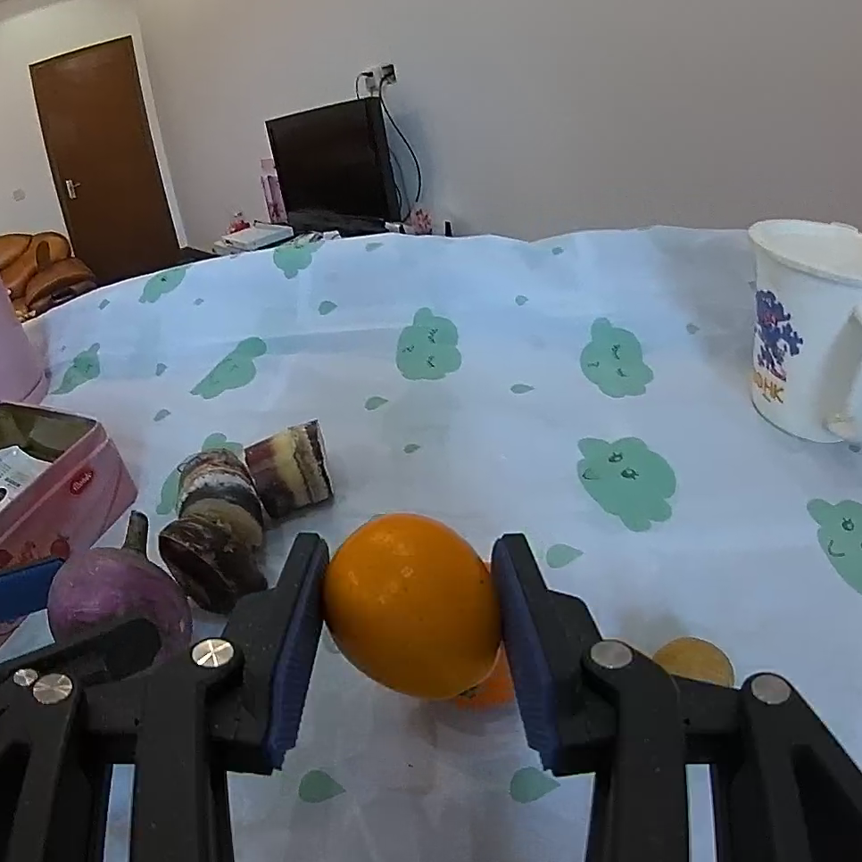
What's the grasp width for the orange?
Around 0.034 m across.
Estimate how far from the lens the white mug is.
Depth: 0.200 m.
